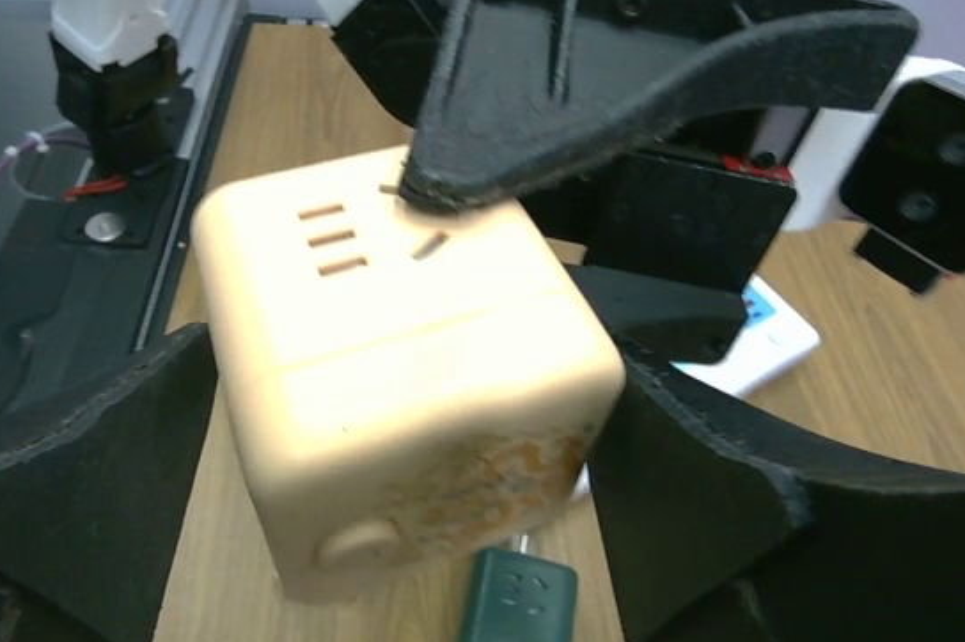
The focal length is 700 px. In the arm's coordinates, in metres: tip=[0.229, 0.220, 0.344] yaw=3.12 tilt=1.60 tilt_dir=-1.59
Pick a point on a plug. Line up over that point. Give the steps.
Plug: at (522, 593)
Spot straight below the gripper: (392, 332)
Gap right in the image ≈ 0.086 m
Gap up in the image ≈ 0.020 m (as if seen from straight overhead; perspective puts the point's pixel below the landing spot)
Image right, in the arm's axes = (cos(yaw), sin(yaw)) = (cos(3.12), sin(3.12)) = (-1.000, 0.022)
Image up, in the arm's axes = (-sin(yaw), cos(yaw)) = (-0.022, -1.000)
Move = gap right · image right + gap up · image up = 0.086 · (-1.000, 0.022) + 0.020 · (-0.022, -1.000) = (-0.086, -0.018) m
Goal = tip + move = (0.229, 0.220) + (-0.086, -0.018) = (0.143, 0.202) m
Distance to move = √((-0.086)² + (-0.018)²) = 0.088 m
Already lined up (within 0.02 m)? 0.088 ≥ 0.02, so no
